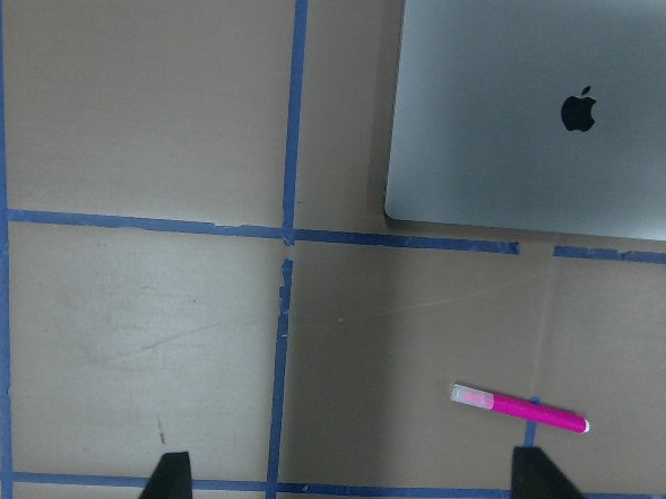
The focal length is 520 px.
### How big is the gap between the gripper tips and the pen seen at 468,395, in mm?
around 352mm

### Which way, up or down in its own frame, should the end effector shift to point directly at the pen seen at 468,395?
down

